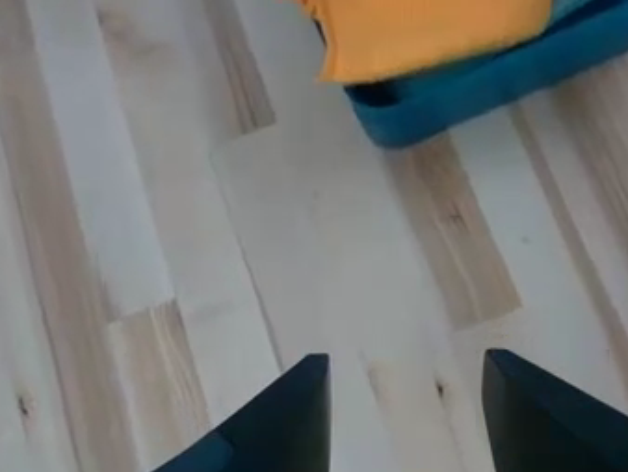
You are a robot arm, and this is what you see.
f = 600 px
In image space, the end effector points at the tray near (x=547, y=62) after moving up.
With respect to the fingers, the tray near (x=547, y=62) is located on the right.
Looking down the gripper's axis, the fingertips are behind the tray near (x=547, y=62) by 225 millimetres.
